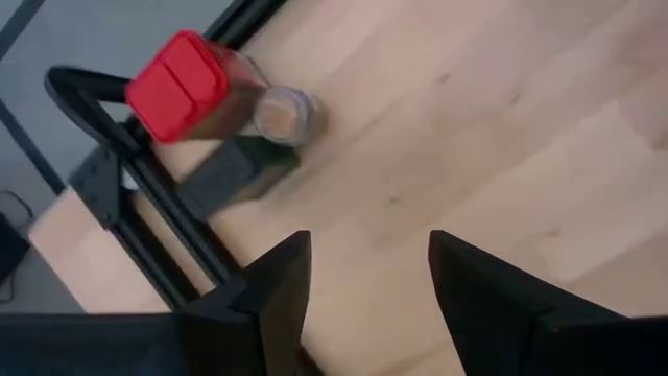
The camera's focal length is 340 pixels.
how far away is the surface at (302, 268) from the red-topped jar @ (193, 92)
[a] 7 cm [b] 15 cm [c] 11 cm [d] 5 cm
Answer: [b]
I'm wondering how far the surface at (356, 92) is from the surface at (58, 271).
[a] 90 cm [b] 57 cm [c] 36 cm
Answer: [c]
Find the real distance, not the image one, between the surface at (514, 113) and the surface at (118, 143).
[a] 31 cm [b] 7 cm [c] 15 cm
Answer: [a]
Estimate depth: the red-topped jar @ (193, 92).
[a] 20 cm [b] 5 cm [c] 10 cm
Answer: [a]
how far away is the surface at (238, 126) from the camera in this shot
[a] 13 cm [b] 6 cm [c] 27 cm
Answer: [c]
